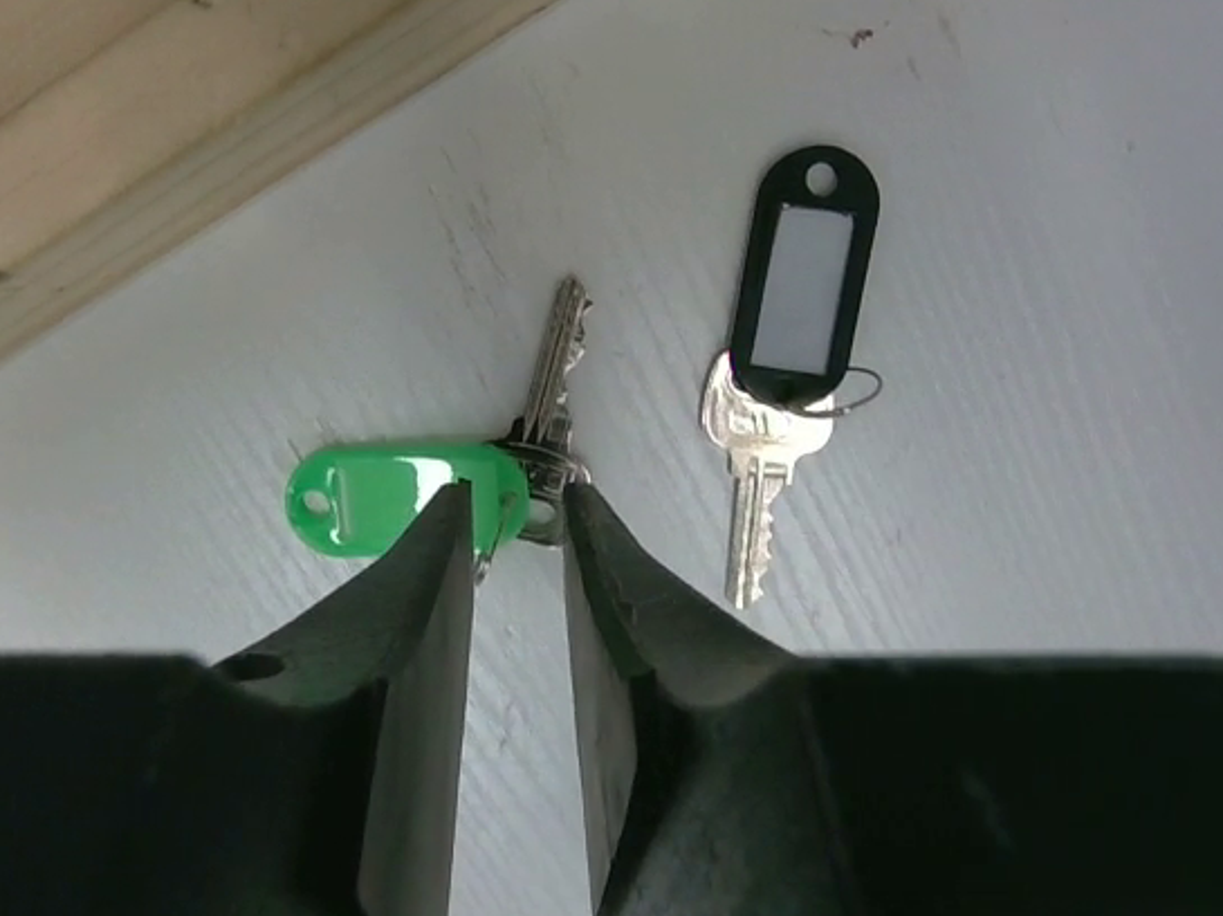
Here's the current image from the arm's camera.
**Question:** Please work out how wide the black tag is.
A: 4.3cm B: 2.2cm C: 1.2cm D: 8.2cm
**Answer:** B

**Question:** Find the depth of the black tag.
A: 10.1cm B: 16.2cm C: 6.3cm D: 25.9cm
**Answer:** B

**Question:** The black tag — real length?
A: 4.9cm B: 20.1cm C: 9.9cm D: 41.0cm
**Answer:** A

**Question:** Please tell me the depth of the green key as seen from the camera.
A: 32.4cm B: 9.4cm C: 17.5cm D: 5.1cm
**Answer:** C

